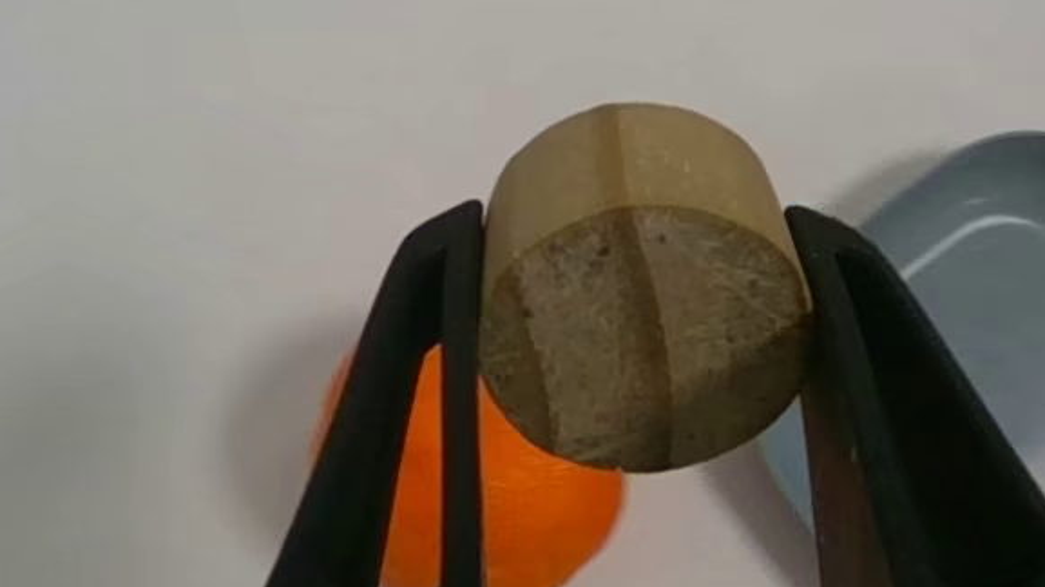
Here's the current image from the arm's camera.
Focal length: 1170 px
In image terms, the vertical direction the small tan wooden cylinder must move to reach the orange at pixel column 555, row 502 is down.
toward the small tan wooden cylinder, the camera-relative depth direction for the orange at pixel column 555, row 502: closer
